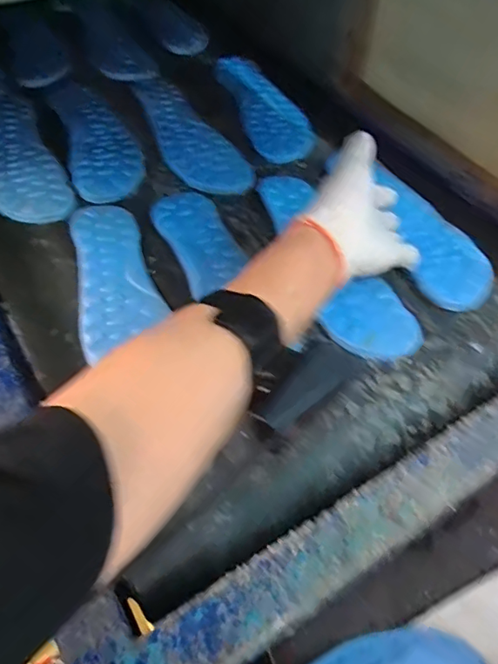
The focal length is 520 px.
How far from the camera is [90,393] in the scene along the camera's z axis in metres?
0.255

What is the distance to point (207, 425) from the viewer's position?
28.4cm

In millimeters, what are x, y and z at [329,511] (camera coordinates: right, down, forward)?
(59, 130, 379)

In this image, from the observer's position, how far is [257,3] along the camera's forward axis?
75.6cm

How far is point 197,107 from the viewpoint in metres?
0.694

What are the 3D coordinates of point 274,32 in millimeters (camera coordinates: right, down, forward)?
(39, -448, 779)

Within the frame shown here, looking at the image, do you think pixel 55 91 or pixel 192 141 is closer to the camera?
pixel 192 141

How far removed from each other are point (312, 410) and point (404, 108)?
0.542 meters

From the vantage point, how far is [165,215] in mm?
558

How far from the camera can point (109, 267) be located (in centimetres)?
52.0

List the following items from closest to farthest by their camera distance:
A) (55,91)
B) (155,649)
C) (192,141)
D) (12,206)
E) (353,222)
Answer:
(155,649)
(353,222)
(12,206)
(192,141)
(55,91)

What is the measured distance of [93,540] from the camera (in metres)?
0.228

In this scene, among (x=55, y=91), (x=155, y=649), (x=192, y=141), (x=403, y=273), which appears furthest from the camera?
(x=55, y=91)

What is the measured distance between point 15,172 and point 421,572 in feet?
1.970

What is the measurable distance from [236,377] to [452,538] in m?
0.315

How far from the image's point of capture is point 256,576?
0.349 metres

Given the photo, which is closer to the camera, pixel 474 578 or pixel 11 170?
pixel 474 578

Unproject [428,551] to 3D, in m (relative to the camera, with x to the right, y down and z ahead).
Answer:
(0.166, 0.202, 0.479)

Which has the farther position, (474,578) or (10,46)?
(10,46)

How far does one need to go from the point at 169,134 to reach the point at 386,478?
1.580ft

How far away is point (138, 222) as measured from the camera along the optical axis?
0.558 metres

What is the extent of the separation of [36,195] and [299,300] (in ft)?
1.245
